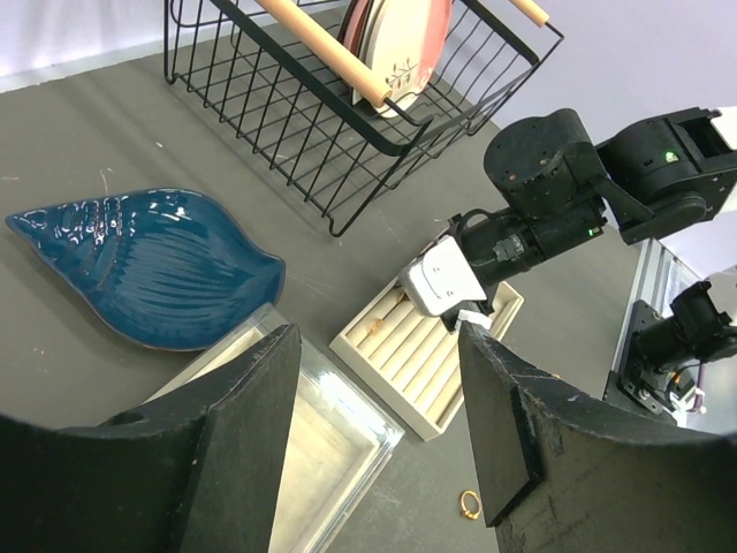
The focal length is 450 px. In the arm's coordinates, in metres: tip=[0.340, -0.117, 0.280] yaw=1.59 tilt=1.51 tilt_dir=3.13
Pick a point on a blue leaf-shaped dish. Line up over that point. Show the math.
Blue leaf-shaped dish: at (162, 264)
Where the gripper would land: (248, 488)
Offset right in the picture ≈ -0.108 m
Offset up in the picture ≈ 0.171 m
Picture right, in the arm's axes = (cos(yaw), sin(yaw)) = (cos(1.59), sin(1.59)) = (-0.019, 1.000)
Picture up, in the arm's axes = (-sin(yaw), cos(yaw)) = (-1.000, -0.019)
Move = offset right * picture right + offset up * picture up = -0.108 * (-0.019, 1.000) + 0.171 * (-1.000, -0.019) = (-0.169, -0.111) m
Target = tip + move = (0.340, -0.117) + (-0.169, -0.111) = (0.171, -0.228) m
Distance to move = sqrt((-0.169)^2 + (-0.111)^2) = 0.202 m
Already lined up (within 0.02 m)? 0.202 >= 0.02, so no
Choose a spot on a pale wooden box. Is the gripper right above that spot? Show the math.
Pale wooden box: at (403, 351)
Where the gripper would land: (248, 488)
Offset right in the picture ≈ 0.132 m
Offset up in the picture ≈ 0.138 m
Picture right, in the arm's axes = (cos(yaw), sin(yaw)) = (cos(1.59), sin(1.59)) = (-0.019, 1.000)
Picture up, in the arm's axes = (-sin(yaw), cos(yaw)) = (-1.000, -0.019)
Move = offset right * picture right + offset up * picture up = 0.132 * (-0.019, 1.000) + 0.138 * (-1.000, -0.019) = (-0.141, 0.129) m
Target = tip + move = (0.340, -0.117) + (-0.141, 0.129) = (0.199, 0.012) m
Distance to move = sqrt((-0.141)^2 + 0.129^2) = 0.191 m
Lined up (within 0.02 m)? 0.191 >= 0.02, so no
